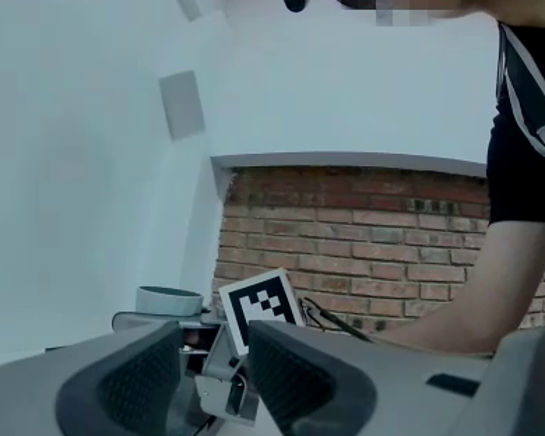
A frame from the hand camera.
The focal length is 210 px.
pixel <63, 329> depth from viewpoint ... 28 centimeters
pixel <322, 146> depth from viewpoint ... 65 centimeters
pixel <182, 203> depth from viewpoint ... 59 centimeters
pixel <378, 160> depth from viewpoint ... 66 centimeters
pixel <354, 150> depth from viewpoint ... 64 centimeters
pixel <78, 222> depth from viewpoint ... 34 centimeters
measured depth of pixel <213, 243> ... 72 centimeters
